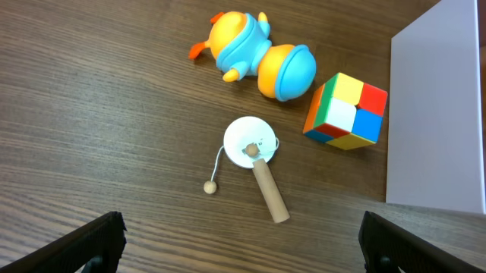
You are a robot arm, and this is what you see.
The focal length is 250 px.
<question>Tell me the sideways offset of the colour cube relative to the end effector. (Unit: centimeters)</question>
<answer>right 8.6 centimeters</answer>
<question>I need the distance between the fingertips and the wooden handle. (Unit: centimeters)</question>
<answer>approximately 13.0 centimeters</answer>
